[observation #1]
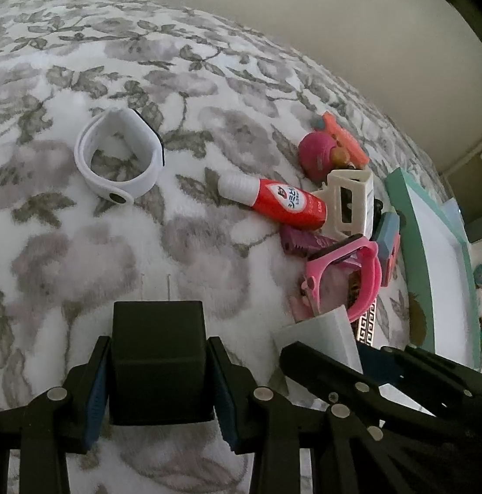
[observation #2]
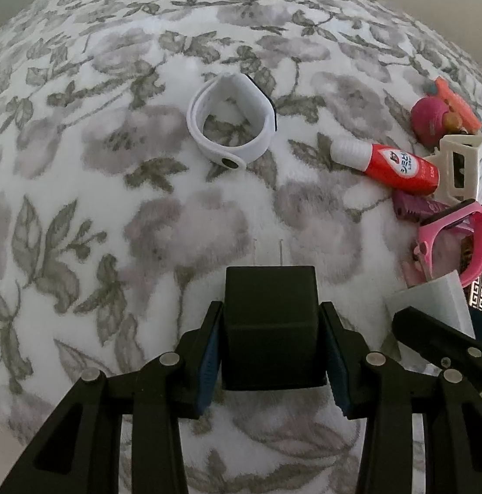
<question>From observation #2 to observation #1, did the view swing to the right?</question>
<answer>yes</answer>
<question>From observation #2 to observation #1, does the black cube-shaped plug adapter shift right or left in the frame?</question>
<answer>left</answer>
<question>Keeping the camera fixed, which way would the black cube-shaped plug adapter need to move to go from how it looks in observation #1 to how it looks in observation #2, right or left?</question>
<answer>right</answer>
